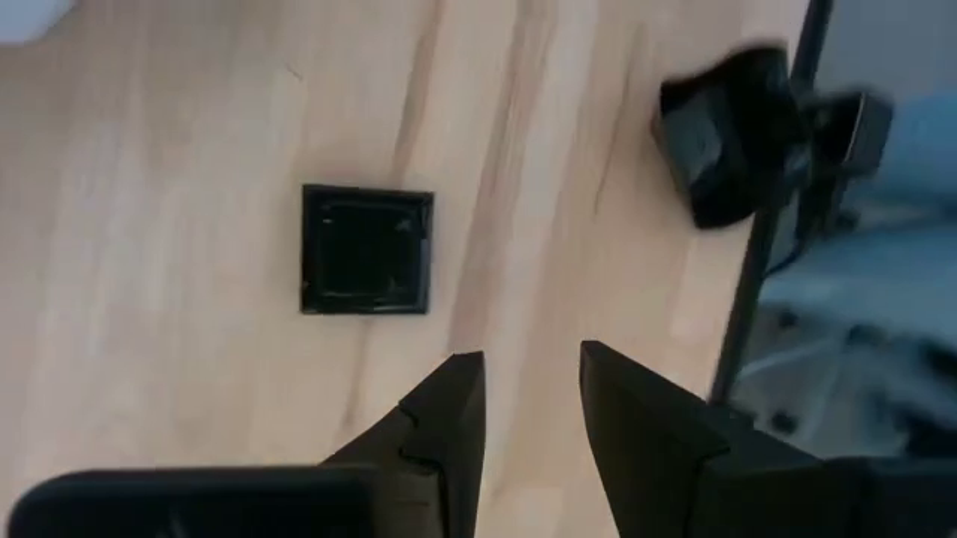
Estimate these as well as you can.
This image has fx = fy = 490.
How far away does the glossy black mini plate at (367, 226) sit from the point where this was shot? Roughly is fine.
0.24 m
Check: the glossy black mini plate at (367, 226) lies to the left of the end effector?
yes
